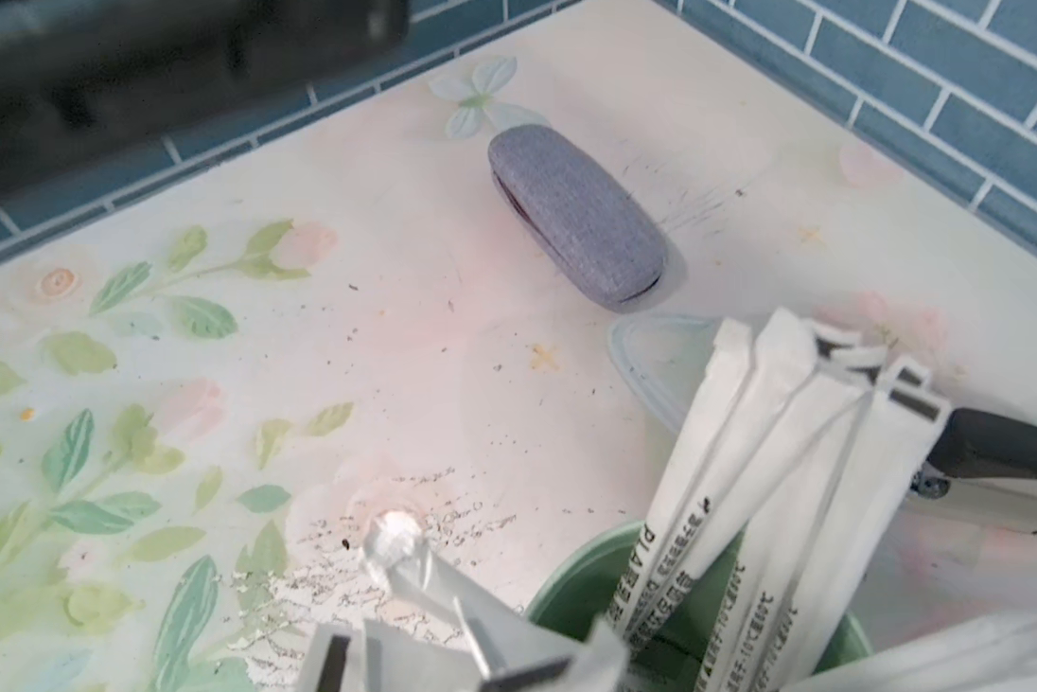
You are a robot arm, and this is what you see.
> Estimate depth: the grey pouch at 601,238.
16.3 inches
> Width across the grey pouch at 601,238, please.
2.6 inches
